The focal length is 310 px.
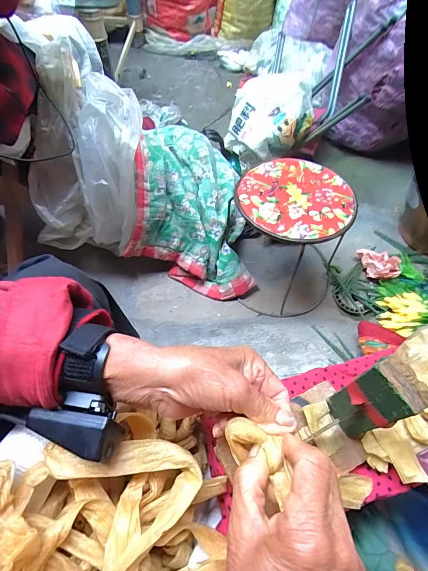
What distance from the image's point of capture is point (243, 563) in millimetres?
173

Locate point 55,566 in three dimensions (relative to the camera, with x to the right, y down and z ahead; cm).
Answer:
(-12.5, 22.1, 24.5)

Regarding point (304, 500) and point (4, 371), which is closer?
point (304, 500)

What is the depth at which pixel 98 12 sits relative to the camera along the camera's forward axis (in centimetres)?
93.8

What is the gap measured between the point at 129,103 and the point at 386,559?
970 mm

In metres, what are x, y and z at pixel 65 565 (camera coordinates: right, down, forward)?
(-0.118, 0.222, 0.246)

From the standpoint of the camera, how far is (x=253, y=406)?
22.6cm

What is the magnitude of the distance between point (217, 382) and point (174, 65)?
1.713 meters

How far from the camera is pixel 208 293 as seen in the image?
3.033ft

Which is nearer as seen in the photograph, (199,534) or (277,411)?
(277,411)

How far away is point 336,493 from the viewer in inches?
7.52

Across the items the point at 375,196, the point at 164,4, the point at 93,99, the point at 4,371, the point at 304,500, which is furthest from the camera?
the point at 164,4

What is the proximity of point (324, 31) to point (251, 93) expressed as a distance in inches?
21.65

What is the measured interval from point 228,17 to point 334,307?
4.993 feet

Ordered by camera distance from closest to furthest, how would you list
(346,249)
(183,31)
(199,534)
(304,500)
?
(304,500) < (199,534) < (346,249) < (183,31)

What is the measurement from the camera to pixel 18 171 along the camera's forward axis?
29.65 inches

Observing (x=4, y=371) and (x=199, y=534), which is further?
(x=199, y=534)

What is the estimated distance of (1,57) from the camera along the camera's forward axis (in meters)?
0.665

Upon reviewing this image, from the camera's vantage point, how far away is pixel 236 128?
105.6cm

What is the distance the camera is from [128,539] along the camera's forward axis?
25.0 centimetres

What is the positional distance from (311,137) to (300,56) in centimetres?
46.1

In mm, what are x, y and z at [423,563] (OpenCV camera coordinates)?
(269, 356, 397)

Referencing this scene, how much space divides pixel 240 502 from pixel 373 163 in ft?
4.330
